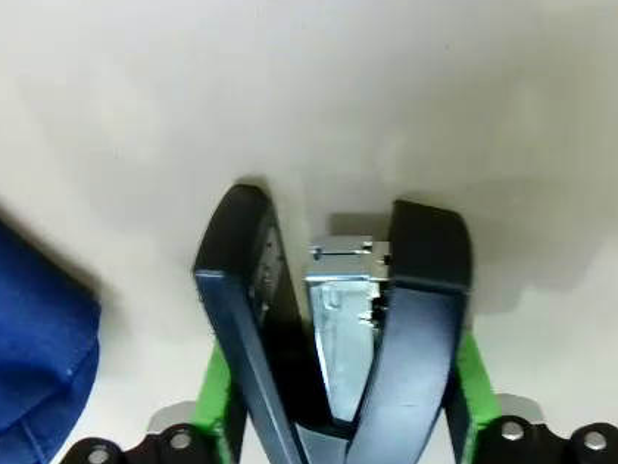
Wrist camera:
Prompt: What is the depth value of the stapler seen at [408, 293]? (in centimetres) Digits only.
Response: 10.0

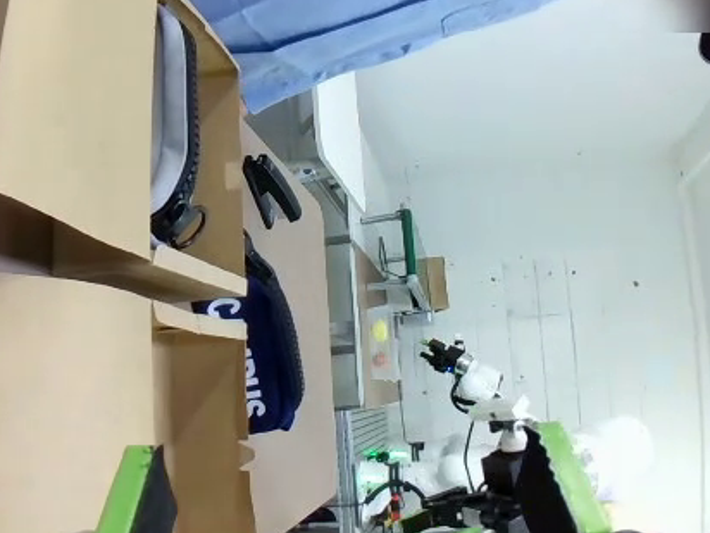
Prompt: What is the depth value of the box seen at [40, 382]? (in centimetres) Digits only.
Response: 28.6

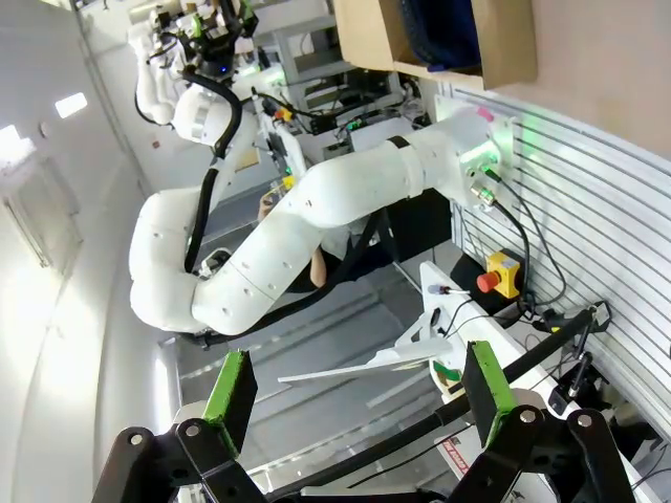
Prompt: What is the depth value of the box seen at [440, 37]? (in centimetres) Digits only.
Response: 34.7

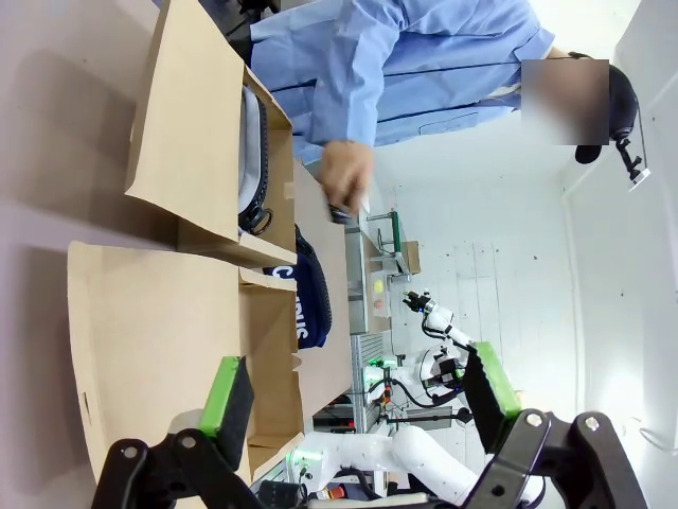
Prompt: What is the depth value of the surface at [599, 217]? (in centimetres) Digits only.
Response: 278.7

